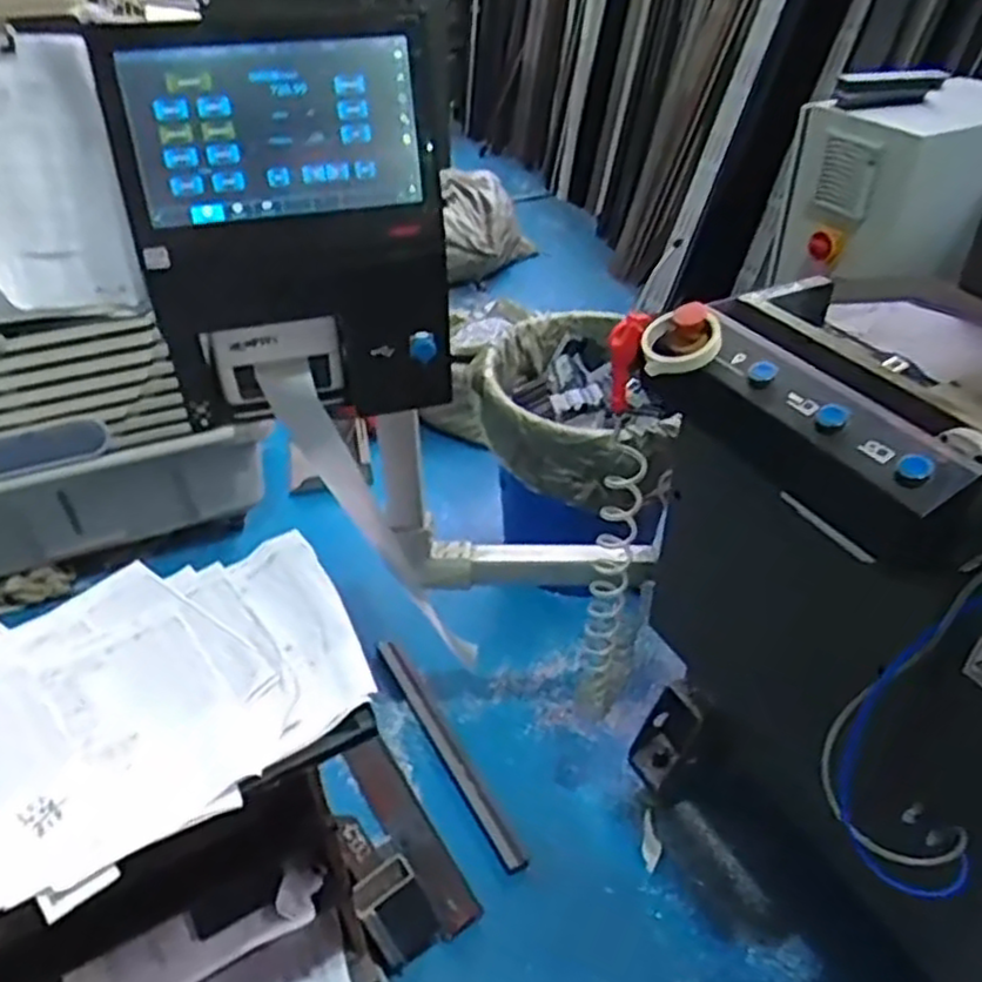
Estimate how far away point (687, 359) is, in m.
0.966
